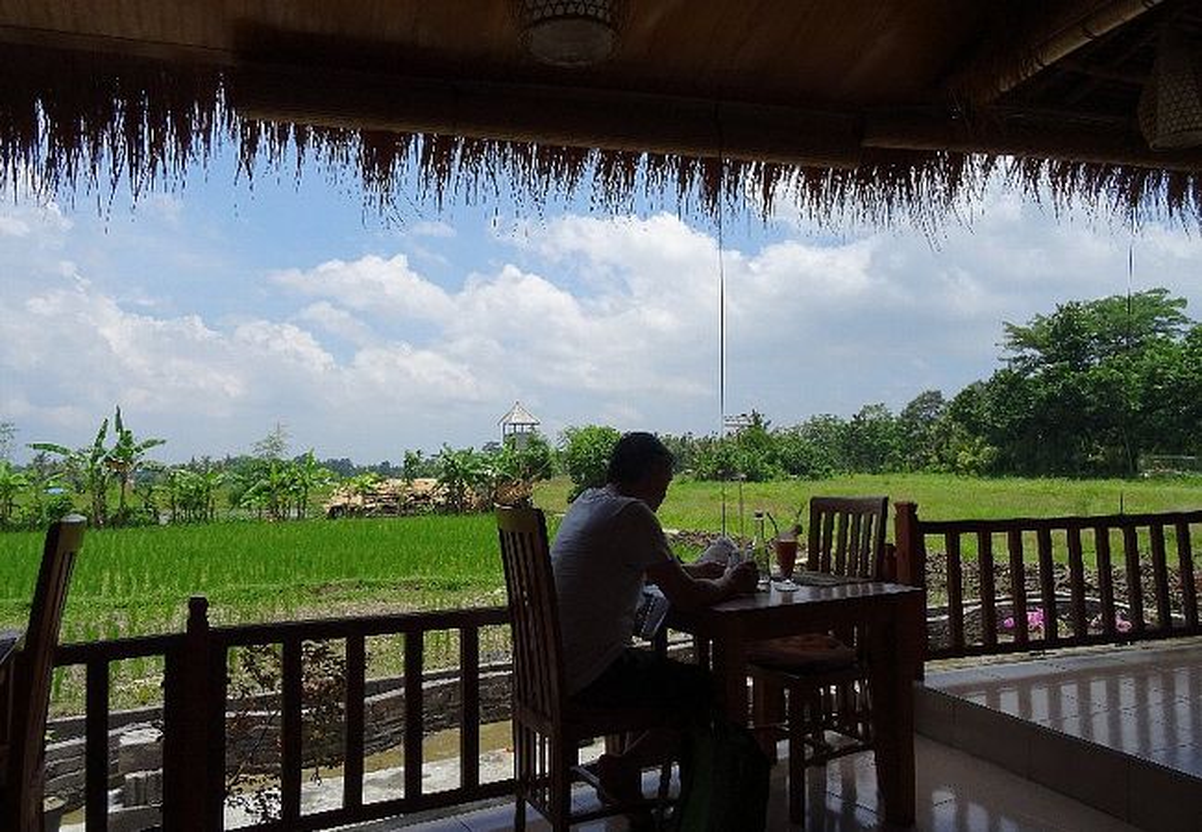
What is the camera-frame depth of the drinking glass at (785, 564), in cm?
247.3
